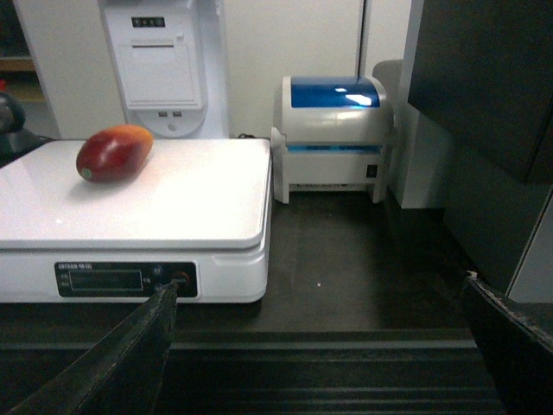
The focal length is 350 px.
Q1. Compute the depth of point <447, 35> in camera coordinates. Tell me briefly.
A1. 34.9 centimetres, roughly.

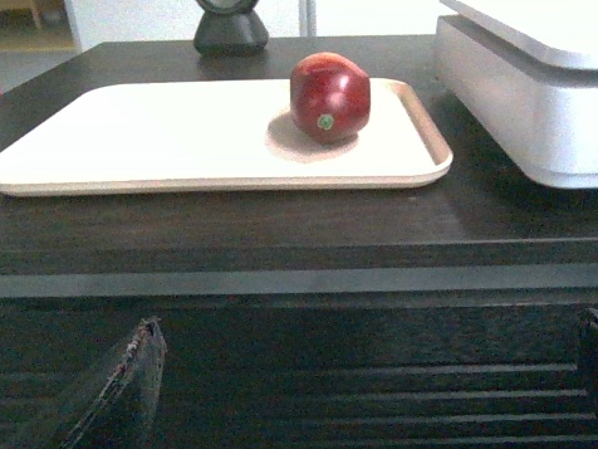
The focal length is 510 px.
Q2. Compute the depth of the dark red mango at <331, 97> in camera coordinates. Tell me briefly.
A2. 35.1 centimetres, roughly.

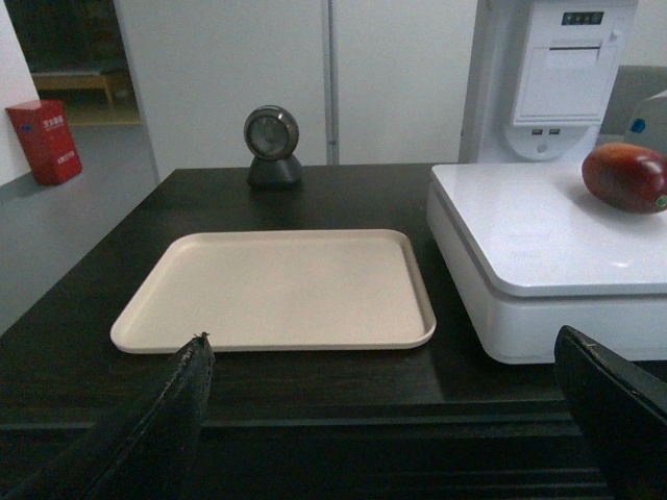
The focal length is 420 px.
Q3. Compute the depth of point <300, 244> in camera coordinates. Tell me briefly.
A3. 55.3 centimetres, roughly.

